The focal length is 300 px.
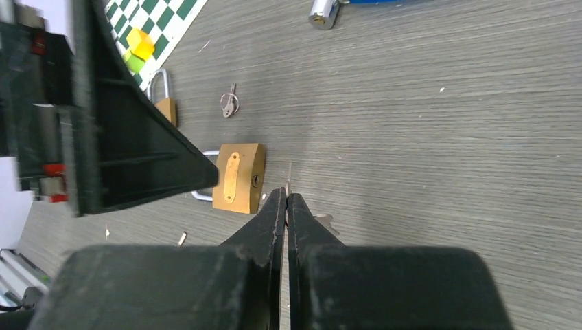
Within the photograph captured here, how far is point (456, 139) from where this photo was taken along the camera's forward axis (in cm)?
20.4

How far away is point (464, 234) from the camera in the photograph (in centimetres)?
18.8

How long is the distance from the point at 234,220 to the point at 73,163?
0.577 feet

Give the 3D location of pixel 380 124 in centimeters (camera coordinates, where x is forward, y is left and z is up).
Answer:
(23.7, -7.0, 3.3)

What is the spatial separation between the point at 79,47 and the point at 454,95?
224 mm

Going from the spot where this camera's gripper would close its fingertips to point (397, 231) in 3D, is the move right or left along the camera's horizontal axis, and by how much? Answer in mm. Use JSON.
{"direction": "right", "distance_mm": 78}

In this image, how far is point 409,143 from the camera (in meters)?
0.22

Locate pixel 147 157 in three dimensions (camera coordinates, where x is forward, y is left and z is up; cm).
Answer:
(16.1, 7.9, 0.5)

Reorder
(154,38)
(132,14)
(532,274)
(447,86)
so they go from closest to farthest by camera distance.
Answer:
(532,274) → (447,86) → (154,38) → (132,14)

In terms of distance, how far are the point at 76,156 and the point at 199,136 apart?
227mm

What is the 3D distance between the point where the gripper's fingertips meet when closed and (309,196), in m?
0.11

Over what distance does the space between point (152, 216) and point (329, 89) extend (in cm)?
26.6

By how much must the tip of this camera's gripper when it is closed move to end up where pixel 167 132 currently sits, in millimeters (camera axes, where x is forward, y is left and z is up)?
(20, 69, 36)

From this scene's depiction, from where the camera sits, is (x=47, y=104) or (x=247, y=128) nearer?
(x=47, y=104)

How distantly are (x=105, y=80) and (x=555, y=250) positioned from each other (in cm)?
25.1

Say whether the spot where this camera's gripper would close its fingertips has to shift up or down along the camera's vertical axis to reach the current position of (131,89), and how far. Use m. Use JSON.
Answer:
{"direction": "up", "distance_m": 0.056}

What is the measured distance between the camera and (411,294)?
0.103 ft

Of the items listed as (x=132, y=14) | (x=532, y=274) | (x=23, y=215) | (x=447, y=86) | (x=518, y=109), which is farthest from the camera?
(x=23, y=215)

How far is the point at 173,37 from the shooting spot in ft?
1.46

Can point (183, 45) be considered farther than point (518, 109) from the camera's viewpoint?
Yes

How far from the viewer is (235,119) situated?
330 mm

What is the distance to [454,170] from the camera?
0.656 feet

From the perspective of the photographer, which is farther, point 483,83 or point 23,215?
point 23,215

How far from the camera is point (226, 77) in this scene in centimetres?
35.5

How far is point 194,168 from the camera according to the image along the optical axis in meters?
0.19

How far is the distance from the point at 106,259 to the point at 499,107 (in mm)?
231

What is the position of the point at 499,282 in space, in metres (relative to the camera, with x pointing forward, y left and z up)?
(0.173, -0.121, -0.069)
